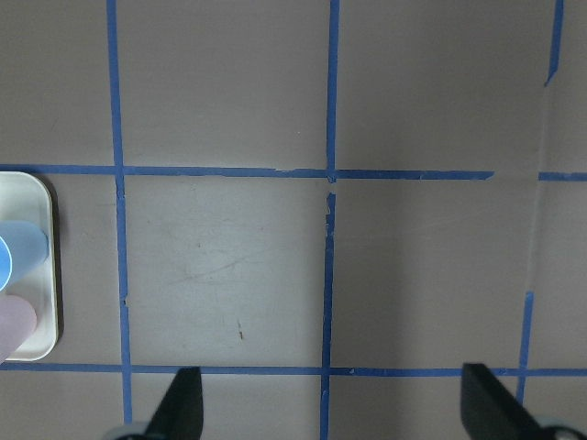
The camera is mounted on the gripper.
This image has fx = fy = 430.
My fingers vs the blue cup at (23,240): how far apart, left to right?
30.1 cm to the left.

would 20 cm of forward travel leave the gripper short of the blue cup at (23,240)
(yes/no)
Yes.

